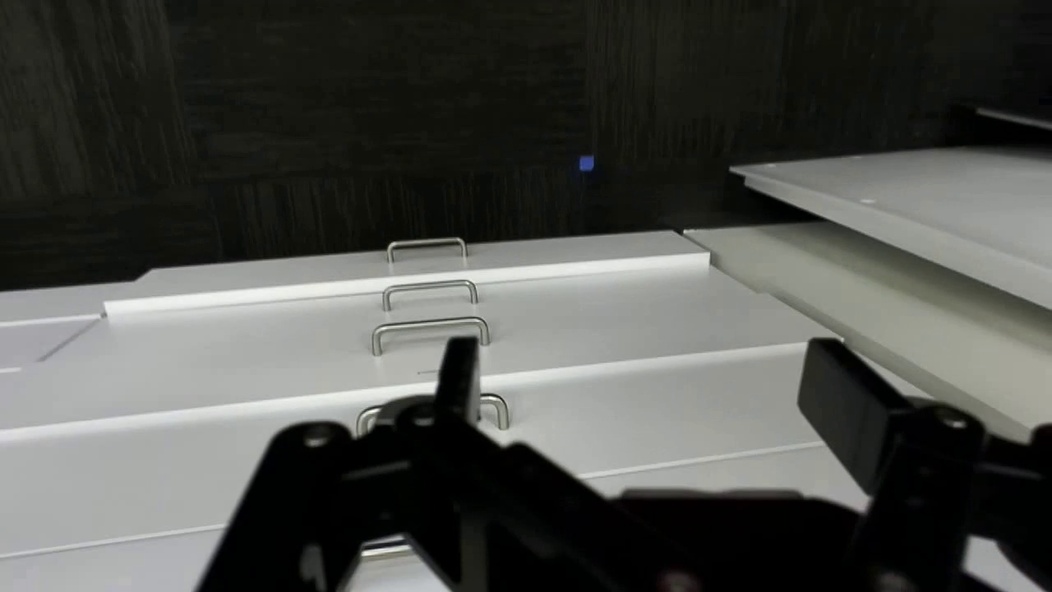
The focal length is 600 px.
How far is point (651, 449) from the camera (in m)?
0.427
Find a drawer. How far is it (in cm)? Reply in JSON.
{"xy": [173, 360], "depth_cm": 59.1}
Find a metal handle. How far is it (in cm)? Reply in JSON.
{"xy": [458, 321], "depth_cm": 57.3}
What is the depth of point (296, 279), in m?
0.791
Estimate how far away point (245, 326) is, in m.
0.676
